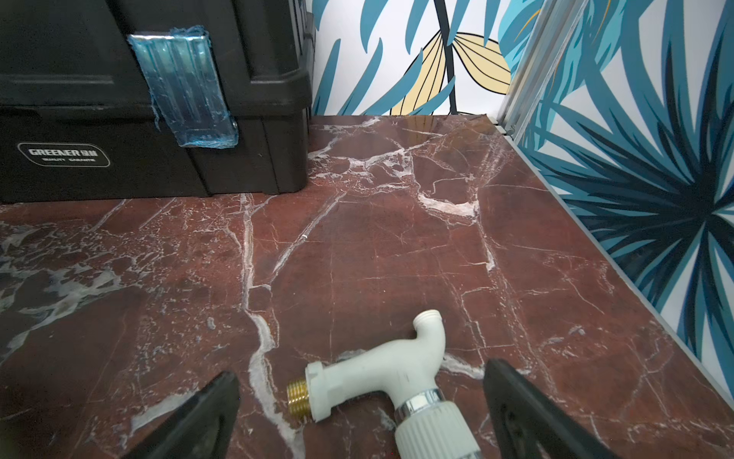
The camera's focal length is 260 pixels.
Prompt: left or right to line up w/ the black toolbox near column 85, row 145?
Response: I'm going with left.

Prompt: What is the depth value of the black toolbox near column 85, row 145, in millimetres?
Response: The depth is 209mm.

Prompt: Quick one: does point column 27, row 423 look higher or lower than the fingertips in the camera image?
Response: Point column 27, row 423 is lower in the camera image.

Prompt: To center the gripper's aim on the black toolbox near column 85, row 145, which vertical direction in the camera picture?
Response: Up, in the image.

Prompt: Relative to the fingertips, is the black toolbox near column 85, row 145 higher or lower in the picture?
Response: The black toolbox near column 85, row 145 is higher in the picture.

